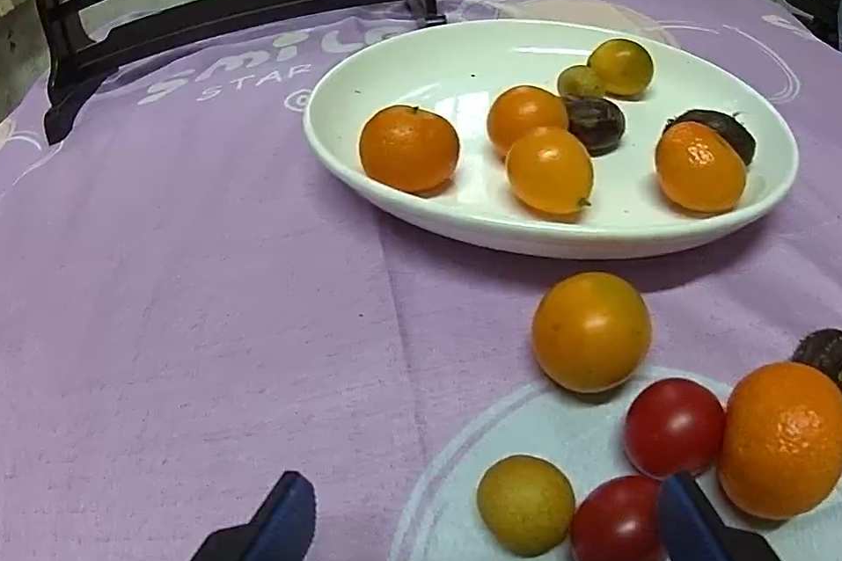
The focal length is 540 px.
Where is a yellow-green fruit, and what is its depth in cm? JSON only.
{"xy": [524, 503], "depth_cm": 13.1}
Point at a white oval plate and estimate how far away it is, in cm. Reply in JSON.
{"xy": [395, 200], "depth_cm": 18.8}
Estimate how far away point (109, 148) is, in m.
0.291
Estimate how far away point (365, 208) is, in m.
0.235
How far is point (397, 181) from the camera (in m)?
0.221
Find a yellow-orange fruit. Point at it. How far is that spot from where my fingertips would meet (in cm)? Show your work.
Where the fingertips would meet: pixel (482, 475), depth ≈ 13.1 cm
Yellow-orange fruit: pixel (590, 329), depth ≈ 15.6 cm
Forward = object depth − fingertip depth = 15.6 − 13.1 = 2.5 cm
Right of the fingertips ≈ 3.1 cm
Down from the fingertips ≈ -3.6 cm
Distance = √(forward² + right² + down²) = √(2.5² + 3.1² + (-3.6)²) = 5.4 cm
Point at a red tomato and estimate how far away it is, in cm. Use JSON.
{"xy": [614, 543], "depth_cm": 12.2}
